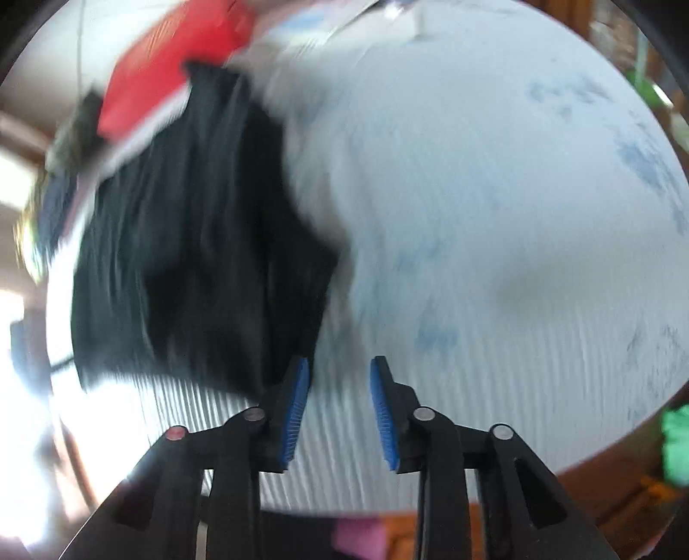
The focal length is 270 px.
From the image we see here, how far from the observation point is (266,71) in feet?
0.846

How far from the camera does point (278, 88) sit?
0.809ft

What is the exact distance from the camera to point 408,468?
63mm
